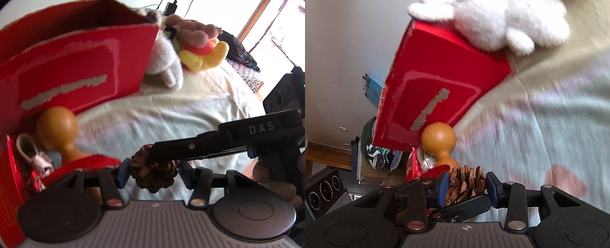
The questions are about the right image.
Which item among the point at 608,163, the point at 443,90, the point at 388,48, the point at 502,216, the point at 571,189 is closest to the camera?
the point at 608,163

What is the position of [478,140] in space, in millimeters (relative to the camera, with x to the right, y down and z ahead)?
(29, 21, 229)

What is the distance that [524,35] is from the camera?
0.448 feet

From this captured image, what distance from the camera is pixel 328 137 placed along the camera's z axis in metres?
1.772

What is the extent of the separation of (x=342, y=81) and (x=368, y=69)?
0.866ft

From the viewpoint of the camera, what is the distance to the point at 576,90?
12.0 centimetres

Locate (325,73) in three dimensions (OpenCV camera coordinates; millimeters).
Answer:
(-881, -347, 865)

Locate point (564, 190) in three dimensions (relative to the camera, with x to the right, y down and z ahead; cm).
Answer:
(8.5, 5.2, 11.1)

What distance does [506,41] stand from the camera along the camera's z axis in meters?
0.156

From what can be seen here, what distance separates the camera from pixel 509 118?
188mm

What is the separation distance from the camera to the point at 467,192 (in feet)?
0.462

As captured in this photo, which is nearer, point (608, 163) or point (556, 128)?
point (608, 163)

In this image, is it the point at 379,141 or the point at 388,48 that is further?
the point at 388,48

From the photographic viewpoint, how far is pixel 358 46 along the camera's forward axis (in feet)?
2.429

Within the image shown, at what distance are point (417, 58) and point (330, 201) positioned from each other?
7.16 inches

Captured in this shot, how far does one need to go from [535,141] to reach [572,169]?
0.155 feet

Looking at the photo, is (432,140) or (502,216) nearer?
(502,216)

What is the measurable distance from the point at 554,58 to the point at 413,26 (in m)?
0.142

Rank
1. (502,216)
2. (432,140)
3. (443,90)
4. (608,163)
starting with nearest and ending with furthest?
(608,163), (502,216), (443,90), (432,140)

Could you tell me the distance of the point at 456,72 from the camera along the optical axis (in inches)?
7.70

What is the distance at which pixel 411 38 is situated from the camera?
5.99 inches

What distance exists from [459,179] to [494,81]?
0.424 feet

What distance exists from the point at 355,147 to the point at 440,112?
131.4cm
